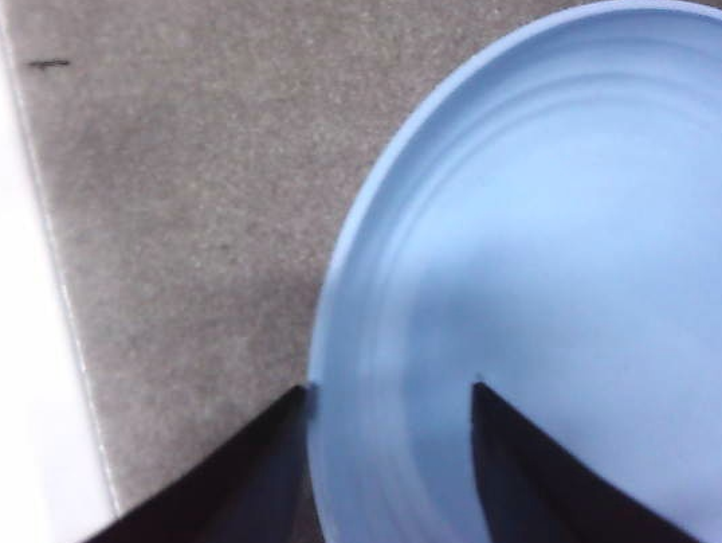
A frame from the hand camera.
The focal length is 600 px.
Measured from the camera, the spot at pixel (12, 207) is 13.8 cm away.
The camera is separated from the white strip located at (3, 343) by 13.8 cm.
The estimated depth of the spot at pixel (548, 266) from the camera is 16.5 cm.
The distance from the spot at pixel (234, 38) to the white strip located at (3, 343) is 8.8 cm.
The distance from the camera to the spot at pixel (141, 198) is 14.5 cm.
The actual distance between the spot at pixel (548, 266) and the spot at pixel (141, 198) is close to 10.6 cm.
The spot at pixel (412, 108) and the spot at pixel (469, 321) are 5.9 cm apart.
